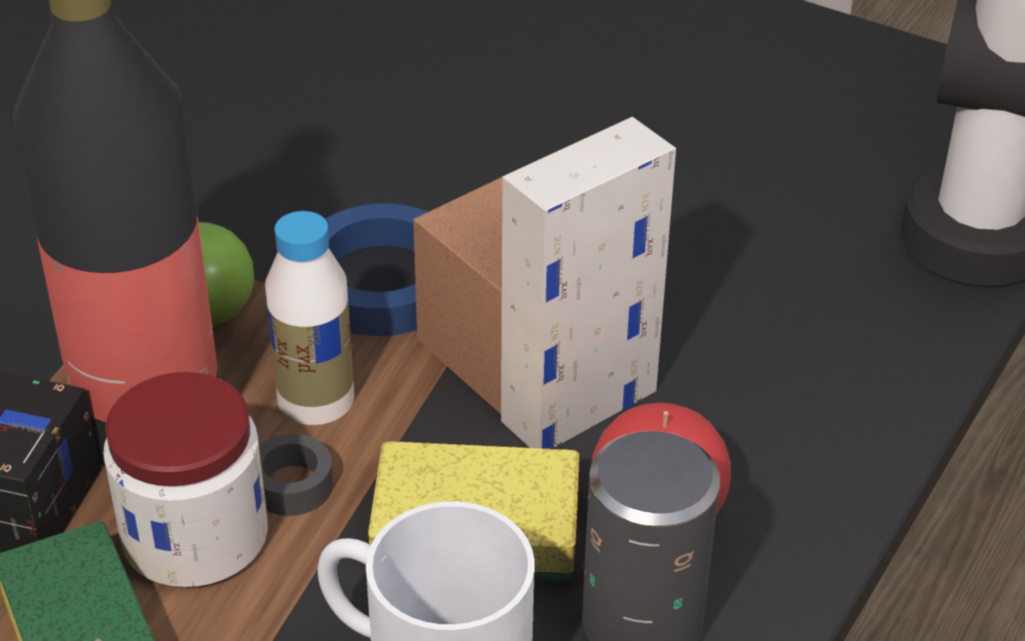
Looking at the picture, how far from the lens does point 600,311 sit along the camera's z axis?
1.081 metres

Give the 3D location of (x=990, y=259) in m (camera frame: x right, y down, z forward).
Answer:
(0.313, -0.040, 1.224)

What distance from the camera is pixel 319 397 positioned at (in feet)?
3.694

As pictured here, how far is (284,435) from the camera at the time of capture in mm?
1107

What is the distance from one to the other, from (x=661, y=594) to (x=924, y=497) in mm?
240

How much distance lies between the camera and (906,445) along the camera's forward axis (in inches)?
44.62

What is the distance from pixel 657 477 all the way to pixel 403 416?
0.247m

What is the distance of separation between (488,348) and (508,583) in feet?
0.629

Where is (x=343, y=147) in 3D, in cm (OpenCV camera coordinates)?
(-12.2, -12.5, 135.4)

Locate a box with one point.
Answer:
(584, 282)

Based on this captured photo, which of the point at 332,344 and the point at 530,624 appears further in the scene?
the point at 332,344

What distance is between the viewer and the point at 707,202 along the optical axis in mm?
1310

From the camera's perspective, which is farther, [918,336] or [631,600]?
[918,336]

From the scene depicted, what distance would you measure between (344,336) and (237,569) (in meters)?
0.155

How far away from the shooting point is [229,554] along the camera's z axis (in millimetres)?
1032

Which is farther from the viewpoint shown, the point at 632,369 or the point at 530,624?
the point at 632,369

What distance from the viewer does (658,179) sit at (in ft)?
3.435

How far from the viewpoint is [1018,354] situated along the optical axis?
7.562 feet
